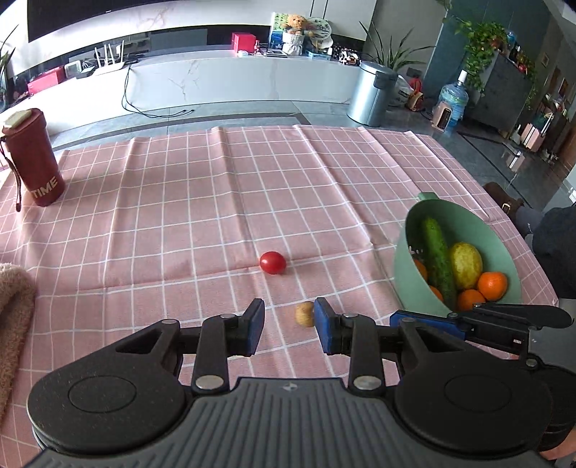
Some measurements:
**Left or right: in which direction does the green bowl @ (x=414, y=230) need to move to be horizontally centred, with the camera kept still?**
left

**Toward which side of the frame must the red cherry tomato @ (x=273, y=262) be moved to get to the green bowl @ (x=414, y=230)? Say left or right.**
right

**Getting the little brown fruit @ (x=304, y=314) to the pink checked cloth @ (x=216, y=202) means moving it which way on screen, right or left?**
left

